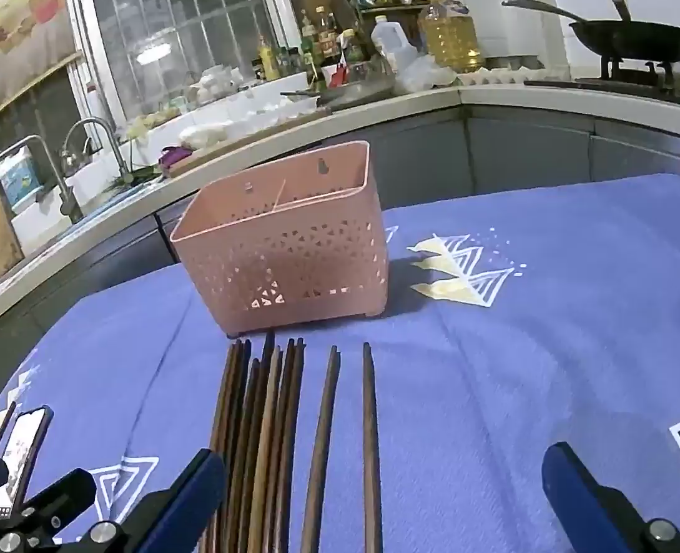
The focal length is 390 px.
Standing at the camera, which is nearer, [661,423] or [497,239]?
[661,423]

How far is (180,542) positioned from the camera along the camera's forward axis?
2.62 inches

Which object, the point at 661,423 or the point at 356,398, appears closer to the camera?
the point at 661,423

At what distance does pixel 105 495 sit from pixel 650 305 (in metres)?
0.451

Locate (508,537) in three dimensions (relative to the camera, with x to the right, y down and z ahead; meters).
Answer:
(0.077, 0.119, 0.135)

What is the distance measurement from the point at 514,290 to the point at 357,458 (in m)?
0.183

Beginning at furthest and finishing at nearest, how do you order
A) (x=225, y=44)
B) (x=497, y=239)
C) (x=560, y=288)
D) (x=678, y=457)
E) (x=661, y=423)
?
1. (x=225, y=44)
2. (x=497, y=239)
3. (x=560, y=288)
4. (x=661, y=423)
5. (x=678, y=457)

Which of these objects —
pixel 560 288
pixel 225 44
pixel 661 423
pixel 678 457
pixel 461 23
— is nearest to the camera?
pixel 678 457

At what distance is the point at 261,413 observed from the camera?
24.8cm

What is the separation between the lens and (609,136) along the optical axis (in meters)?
0.520

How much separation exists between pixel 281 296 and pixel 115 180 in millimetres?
1089

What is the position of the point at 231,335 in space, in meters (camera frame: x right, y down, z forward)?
(-0.099, 0.050, 0.337)

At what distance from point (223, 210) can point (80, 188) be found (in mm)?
1073

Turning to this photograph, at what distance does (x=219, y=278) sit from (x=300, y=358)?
0.094 metres

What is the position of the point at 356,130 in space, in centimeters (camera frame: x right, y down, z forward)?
(2.9, -32.7, 81.8)

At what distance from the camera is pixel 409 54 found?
103.9 centimetres

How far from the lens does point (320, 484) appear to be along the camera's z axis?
190 millimetres

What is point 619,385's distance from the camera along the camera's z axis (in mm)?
184

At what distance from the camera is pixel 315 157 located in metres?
0.335

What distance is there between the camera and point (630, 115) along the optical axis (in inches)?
17.79

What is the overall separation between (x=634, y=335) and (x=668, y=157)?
43.3cm

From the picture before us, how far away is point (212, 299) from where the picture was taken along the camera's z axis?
1.041ft

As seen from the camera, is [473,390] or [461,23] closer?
[473,390]
